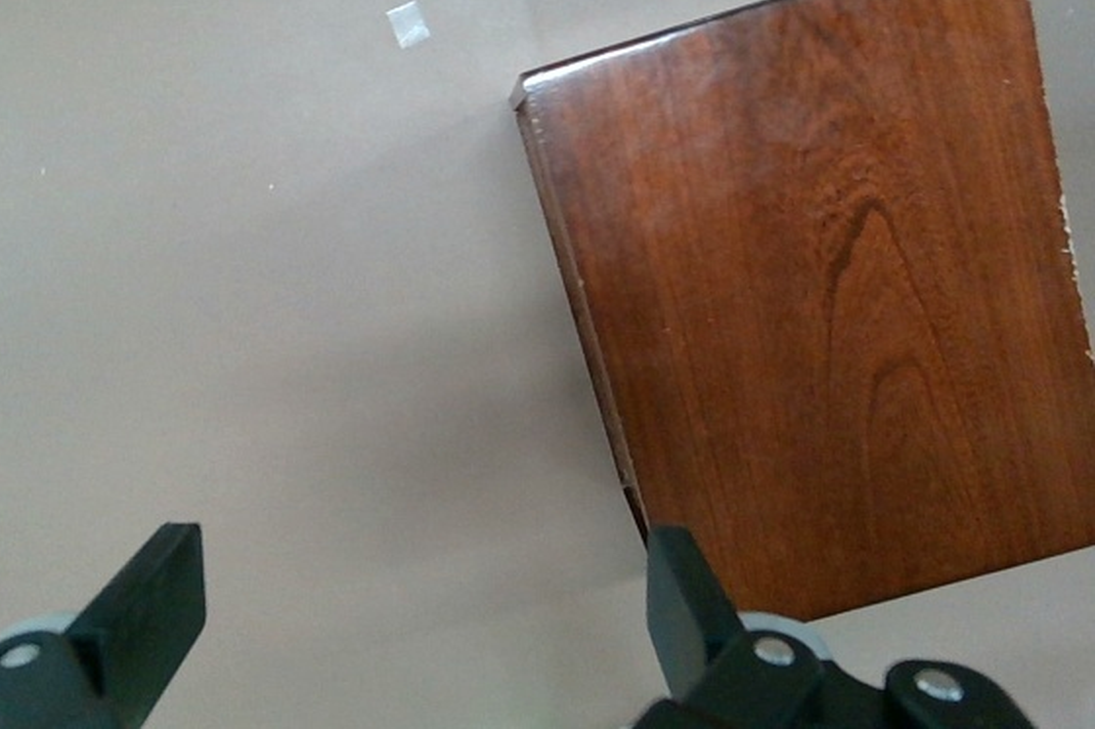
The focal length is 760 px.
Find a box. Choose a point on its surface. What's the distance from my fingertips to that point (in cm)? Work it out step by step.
Where the fingertips would meet: pixel (427, 554), depth ≈ 16.4 cm
Box: pixel (822, 280), depth ≈ 40.0 cm
Ahead = object depth - fingertip depth = 40.0 - 16.4 = 23.6 cm
Right of the fingertips ≈ 19.4 cm
Down from the fingertips ≈ -5.6 cm
Distance = √(ahead² + right² + down²) = √(23.6² + 19.4² + (-5.6)²) = 31.1 cm
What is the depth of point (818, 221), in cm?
39.5
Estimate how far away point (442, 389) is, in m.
0.626
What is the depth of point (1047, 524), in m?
0.422
